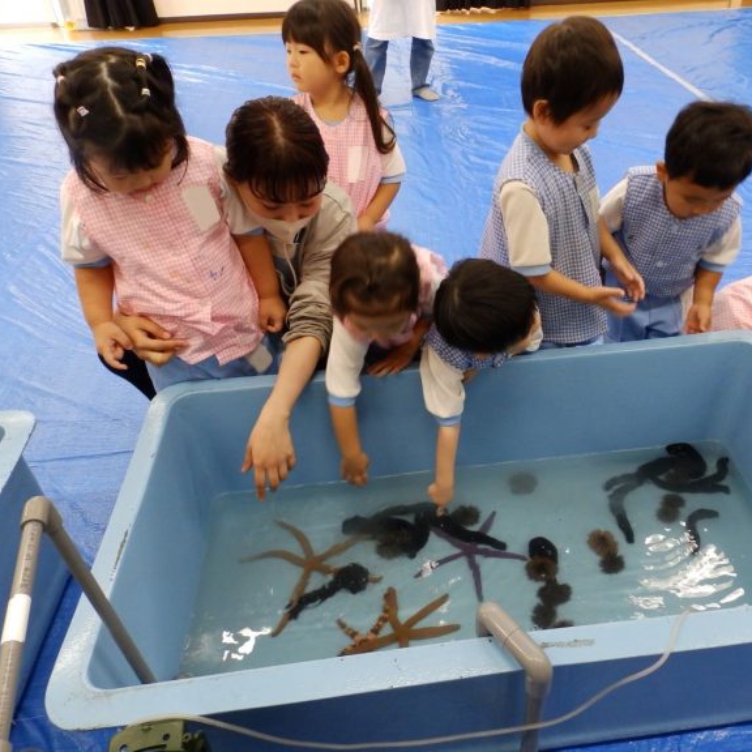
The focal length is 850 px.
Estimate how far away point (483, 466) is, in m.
1.857
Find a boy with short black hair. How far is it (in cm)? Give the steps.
Pixel: (682, 219)
Opposite edges: (645, 337), (721, 102)
Size in the image = √((721 − 645)² + (337 − 102)²) = 247 px
True size ≈ 49.3 cm
Depth = focal length × true size ÷ size in the image = 850 × 49.3 ÷ 247 = 169.7 cm
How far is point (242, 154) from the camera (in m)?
1.408
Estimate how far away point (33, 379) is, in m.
2.157
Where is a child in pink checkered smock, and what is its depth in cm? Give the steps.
Pixel: (156, 225)
Opposite edges: (82, 52), (221, 376)
Size in the image = √((221 − 82)² + (376 − 52)²) = 353 px
True size ≈ 60.1 cm
Depth = focal length × true size ÷ size in the image = 850 × 60.1 ÷ 353 = 144.7 cm
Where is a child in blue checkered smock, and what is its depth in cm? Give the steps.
Pixel: (563, 186)
Opposite edges: (563, 21), (563, 345)
Size in the image = 345 − 21 = 324 px
True size ≈ 59.3 cm
Depth = focal length × true size ÷ size in the image = 850 × 59.3 ÷ 324 = 155.6 cm
